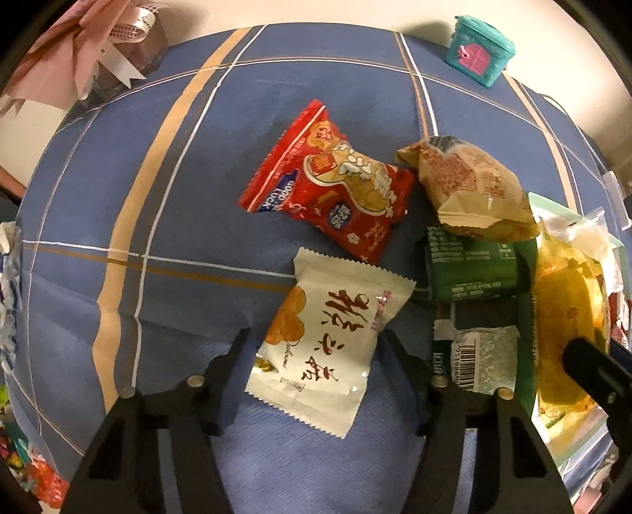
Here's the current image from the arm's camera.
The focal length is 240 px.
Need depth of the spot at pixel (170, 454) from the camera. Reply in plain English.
The range from the camera to the spot at pixel (170, 454) is 0.107 metres.

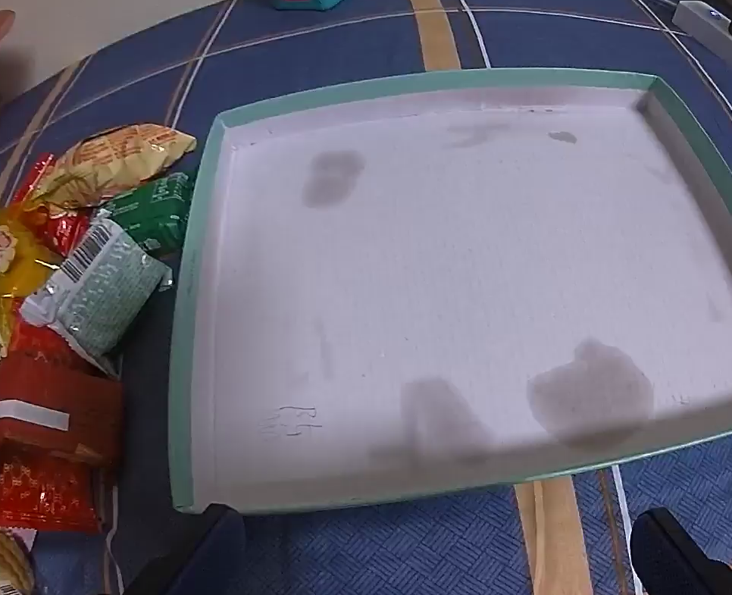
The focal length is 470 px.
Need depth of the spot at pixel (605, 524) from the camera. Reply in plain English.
The range from the camera to the spot at pixel (605, 524) is 0.152 metres.

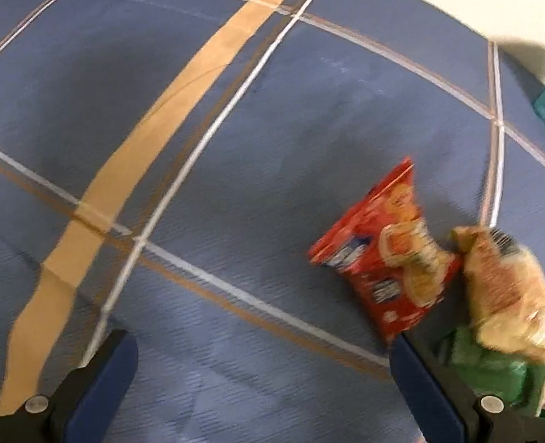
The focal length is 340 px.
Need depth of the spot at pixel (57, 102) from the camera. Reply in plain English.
The range from the camera to the spot at pixel (57, 102) is 0.192 metres.

